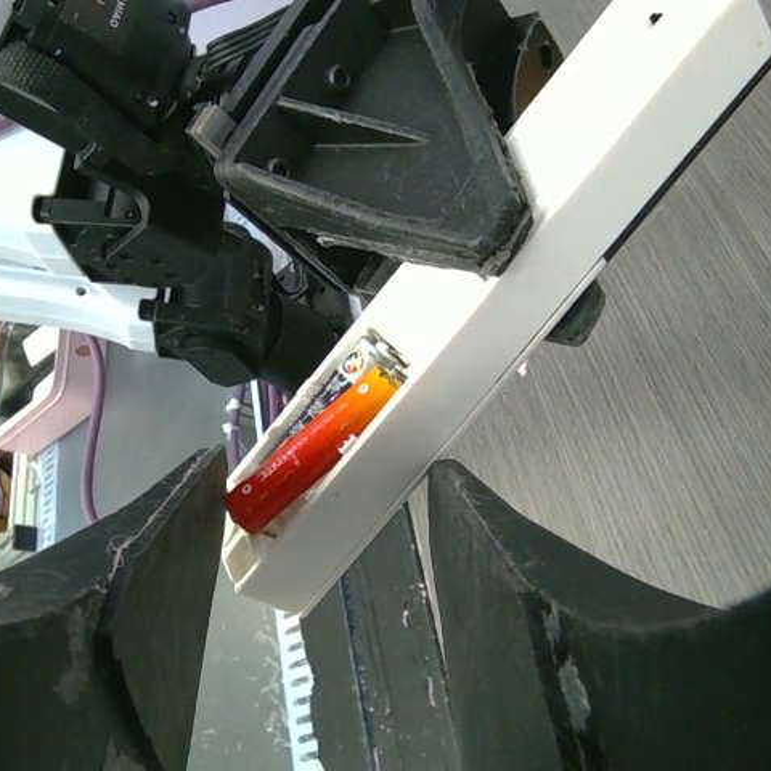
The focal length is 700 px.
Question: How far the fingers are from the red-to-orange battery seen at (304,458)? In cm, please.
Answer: 1 centimetre

